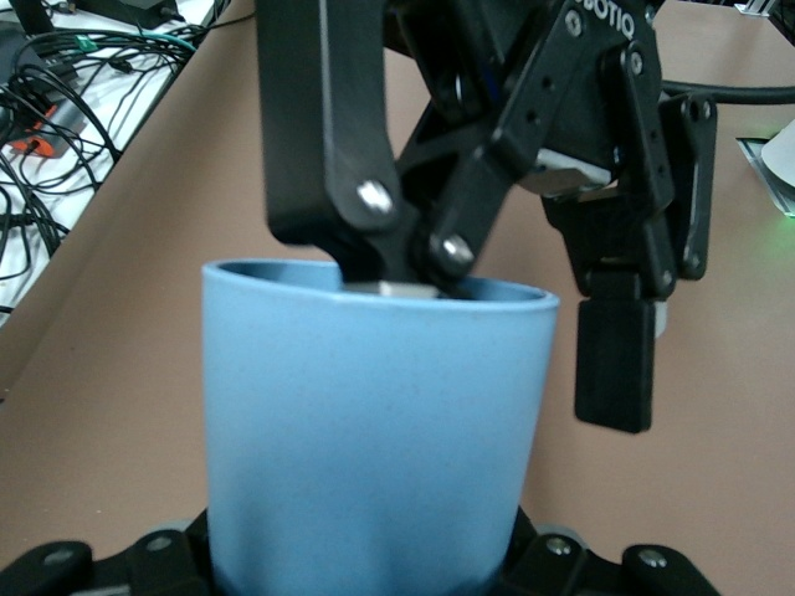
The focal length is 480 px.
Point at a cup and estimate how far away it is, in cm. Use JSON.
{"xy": [370, 422], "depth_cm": 8.6}
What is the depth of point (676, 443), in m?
0.468
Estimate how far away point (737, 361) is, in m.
0.530
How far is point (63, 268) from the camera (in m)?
0.504
